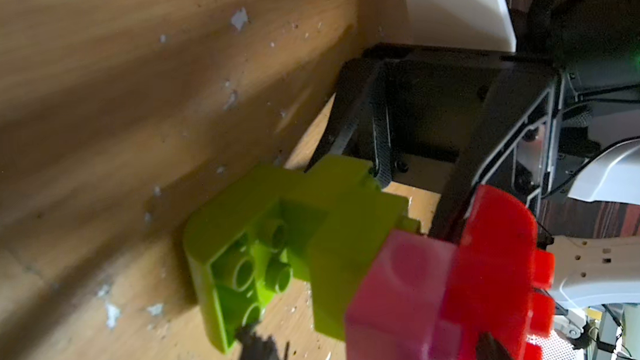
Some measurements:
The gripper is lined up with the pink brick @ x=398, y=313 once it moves 6 millimeters right and 13 millimeters up.
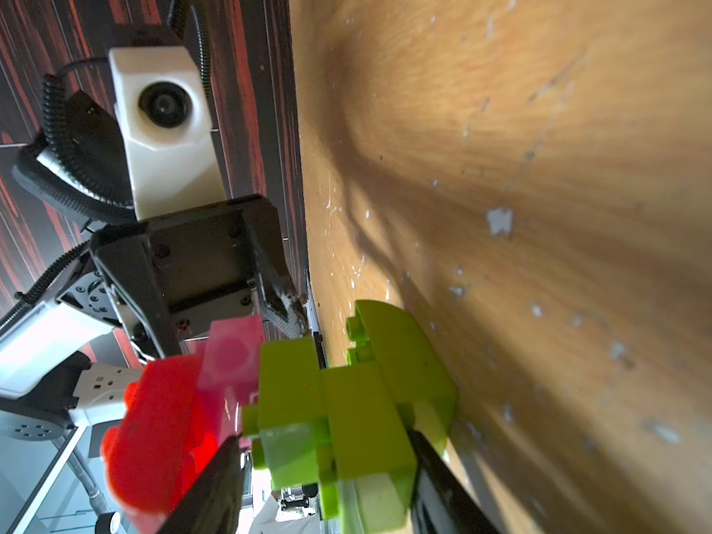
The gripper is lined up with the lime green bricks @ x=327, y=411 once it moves 3 millimeters right and 21 millimeters up.
